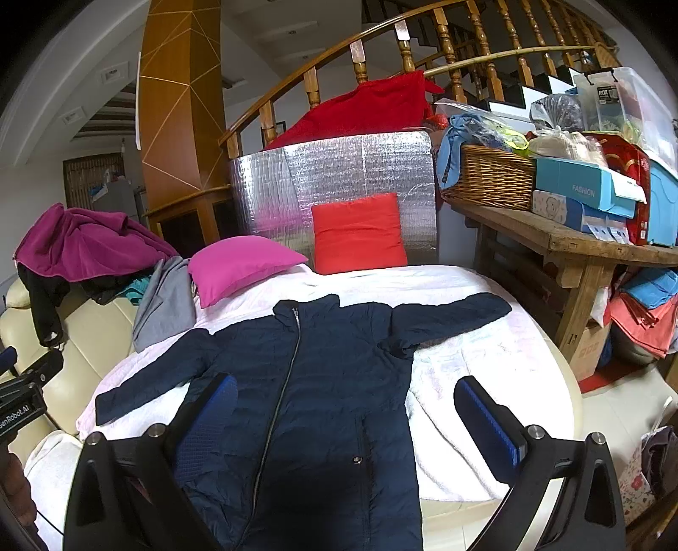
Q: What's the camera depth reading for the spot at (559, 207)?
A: Around 52.5 cm
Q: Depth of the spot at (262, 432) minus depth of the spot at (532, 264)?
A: Around -41.2 cm
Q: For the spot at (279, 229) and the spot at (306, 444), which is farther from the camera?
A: The spot at (279, 229)
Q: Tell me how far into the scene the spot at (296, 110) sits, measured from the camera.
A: Around 342.6 cm
